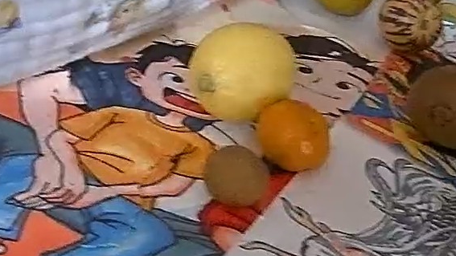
Which is the shorter object by length in real life, the small round brown-green fruit at 450,107 or the small orange at 293,143? Return JSON.
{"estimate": "small orange"}
In terms of the image's left and right, which way does the small orange at 293,143 go to reach the small round brown-green fruit at 450,107? Return JSON.
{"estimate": "right"}
